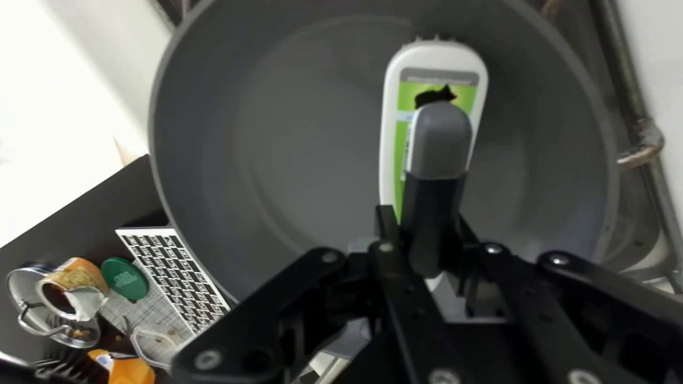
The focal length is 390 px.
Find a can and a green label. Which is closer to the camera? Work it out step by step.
Can: at (77, 275), depth ≈ 66.1 cm
Green label: at (425, 84), depth ≈ 14.7 cm
Depths: 14.7 < 66.1
Answer: green label
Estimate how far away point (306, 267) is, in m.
0.116
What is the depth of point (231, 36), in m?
0.160
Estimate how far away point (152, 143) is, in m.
0.185
